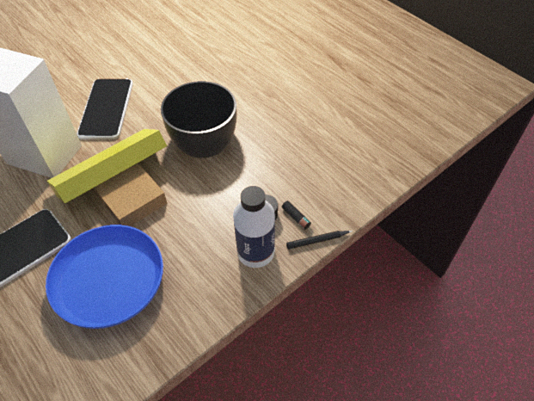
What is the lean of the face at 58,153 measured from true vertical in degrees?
0
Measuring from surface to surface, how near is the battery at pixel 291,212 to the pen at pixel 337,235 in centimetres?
1.6
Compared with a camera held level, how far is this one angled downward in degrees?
53
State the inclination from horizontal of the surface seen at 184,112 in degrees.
74
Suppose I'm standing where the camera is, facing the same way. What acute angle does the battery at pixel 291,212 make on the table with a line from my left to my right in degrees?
51
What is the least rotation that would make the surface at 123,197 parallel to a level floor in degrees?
0
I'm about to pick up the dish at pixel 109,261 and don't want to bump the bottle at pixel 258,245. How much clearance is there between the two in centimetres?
10.0
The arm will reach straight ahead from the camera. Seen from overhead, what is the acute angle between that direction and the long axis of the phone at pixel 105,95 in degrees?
2
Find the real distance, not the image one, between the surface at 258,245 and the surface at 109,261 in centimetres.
21.1
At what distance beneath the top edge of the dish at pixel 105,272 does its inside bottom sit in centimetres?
1.8
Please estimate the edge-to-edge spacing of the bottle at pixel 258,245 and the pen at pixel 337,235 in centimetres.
1.7
